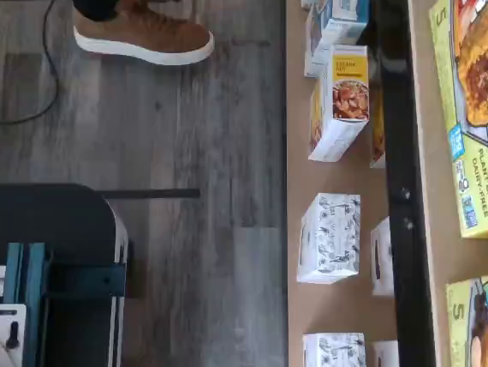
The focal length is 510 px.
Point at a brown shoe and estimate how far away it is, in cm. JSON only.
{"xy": [146, 36], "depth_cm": 102.9}
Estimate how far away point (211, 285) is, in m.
1.00
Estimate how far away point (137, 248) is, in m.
1.02
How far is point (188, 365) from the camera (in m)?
0.97
